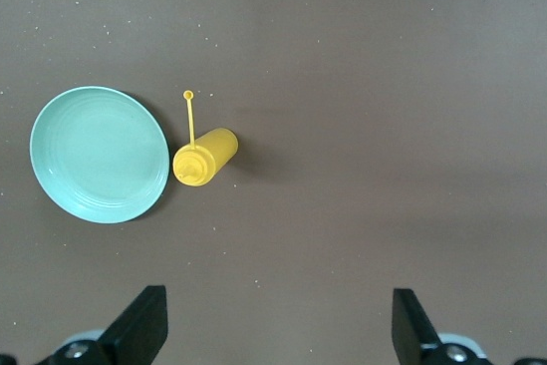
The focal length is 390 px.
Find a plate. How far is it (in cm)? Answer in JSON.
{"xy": [99, 152], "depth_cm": 56.1}
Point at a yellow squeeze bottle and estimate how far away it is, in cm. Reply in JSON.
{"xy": [200, 159], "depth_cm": 41.6}
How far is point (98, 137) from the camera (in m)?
0.557
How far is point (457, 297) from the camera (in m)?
0.608
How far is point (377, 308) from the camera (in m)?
0.613
